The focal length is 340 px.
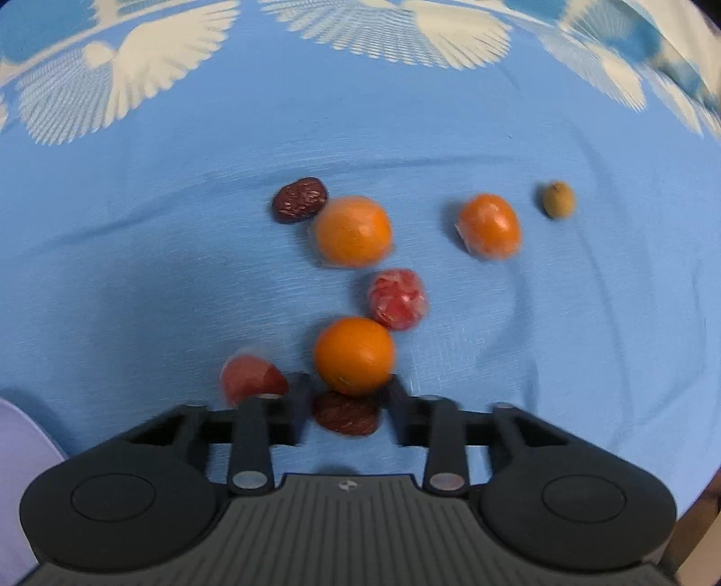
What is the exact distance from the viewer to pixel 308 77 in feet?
0.696

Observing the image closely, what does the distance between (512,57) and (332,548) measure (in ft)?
1.296

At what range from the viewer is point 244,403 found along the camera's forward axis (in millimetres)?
95

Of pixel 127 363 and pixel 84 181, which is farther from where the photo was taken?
pixel 84 181

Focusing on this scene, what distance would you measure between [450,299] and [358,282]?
5.2 cm

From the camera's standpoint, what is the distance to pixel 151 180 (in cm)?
18.2

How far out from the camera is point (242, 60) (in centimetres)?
21.2

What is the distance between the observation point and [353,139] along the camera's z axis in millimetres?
200

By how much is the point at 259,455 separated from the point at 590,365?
0.207 m

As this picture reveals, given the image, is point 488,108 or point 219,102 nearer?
point 219,102

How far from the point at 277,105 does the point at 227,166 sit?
0.061 m

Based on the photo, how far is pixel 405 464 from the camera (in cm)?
15.5

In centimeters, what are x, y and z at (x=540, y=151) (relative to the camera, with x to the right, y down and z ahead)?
(15.1, -11.9, 21.7)

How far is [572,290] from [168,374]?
252mm

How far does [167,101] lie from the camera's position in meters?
0.198

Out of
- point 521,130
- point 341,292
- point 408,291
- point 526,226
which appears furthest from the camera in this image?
point 521,130

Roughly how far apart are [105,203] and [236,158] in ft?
0.324

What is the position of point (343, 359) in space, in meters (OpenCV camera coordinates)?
(-0.003, 0.025, 0.143)

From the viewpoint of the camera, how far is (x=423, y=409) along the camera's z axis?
0.104 metres

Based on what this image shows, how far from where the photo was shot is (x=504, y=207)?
0.550ft

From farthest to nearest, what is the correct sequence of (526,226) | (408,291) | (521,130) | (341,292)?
(521,130) → (526,226) → (341,292) → (408,291)

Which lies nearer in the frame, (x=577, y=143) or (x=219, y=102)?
(x=219, y=102)

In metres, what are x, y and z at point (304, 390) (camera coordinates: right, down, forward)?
(-0.017, 0.033, 0.122)
